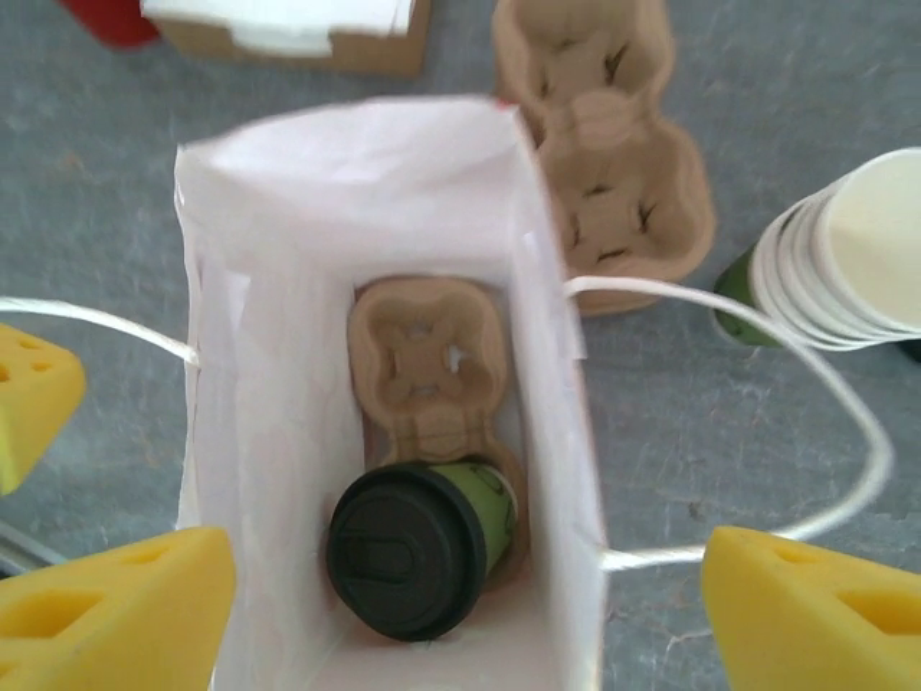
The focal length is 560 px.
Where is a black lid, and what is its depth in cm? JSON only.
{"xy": [407, 546], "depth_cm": 27.6}
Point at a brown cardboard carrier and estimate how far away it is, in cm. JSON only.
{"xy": [586, 65], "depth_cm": 38.6}
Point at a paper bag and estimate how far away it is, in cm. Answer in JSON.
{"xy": [311, 205], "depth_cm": 23.5}
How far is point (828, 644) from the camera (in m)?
0.063
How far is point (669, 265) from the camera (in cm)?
32.6
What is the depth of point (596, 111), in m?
0.339
